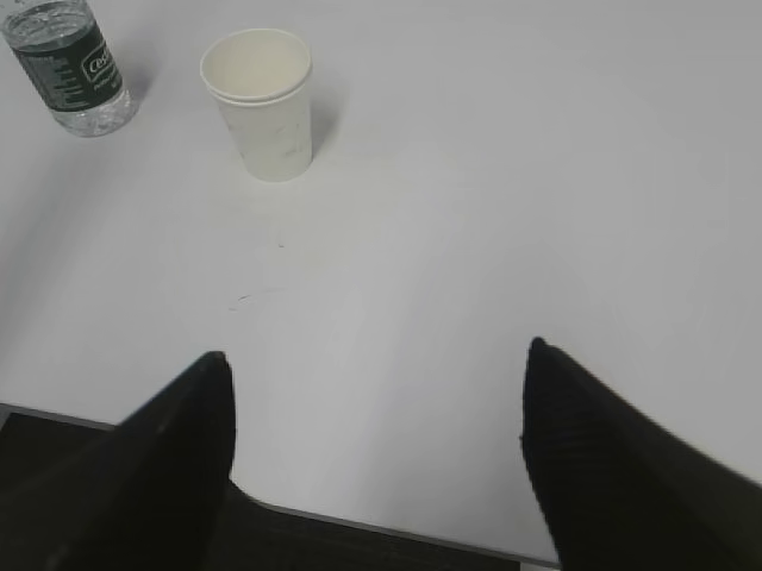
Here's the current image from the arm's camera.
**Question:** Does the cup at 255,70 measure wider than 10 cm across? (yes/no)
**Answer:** no

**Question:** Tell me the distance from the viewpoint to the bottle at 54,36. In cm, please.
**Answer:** 40.1 cm.

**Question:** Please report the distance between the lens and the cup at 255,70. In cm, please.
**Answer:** I'd estimate 41.3 cm.

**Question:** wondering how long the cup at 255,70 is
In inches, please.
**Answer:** I'd say 4.0 in.

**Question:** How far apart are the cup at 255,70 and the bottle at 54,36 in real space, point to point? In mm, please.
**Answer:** I'd say 136 mm.

